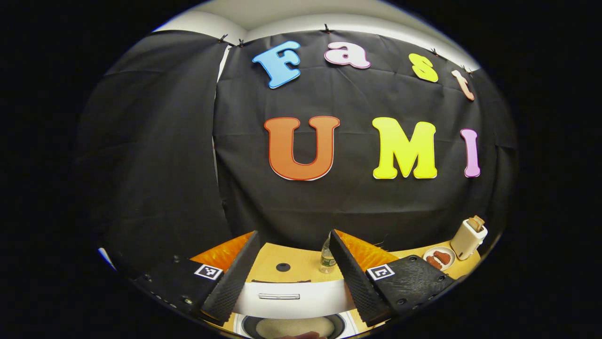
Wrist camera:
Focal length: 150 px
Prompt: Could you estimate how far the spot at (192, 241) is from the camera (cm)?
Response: In this image, the depth of the spot at (192, 241) is roughly 48.7 cm.

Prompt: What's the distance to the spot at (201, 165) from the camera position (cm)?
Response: Relative to the camera, the spot at (201, 165) sits at a depth of 56.0 cm.

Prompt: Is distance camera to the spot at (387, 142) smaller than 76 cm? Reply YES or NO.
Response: YES

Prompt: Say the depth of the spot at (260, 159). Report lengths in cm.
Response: The spot at (260, 159) appears at a camera distance of 62.2 cm.

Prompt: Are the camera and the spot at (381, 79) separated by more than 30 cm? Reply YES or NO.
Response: YES

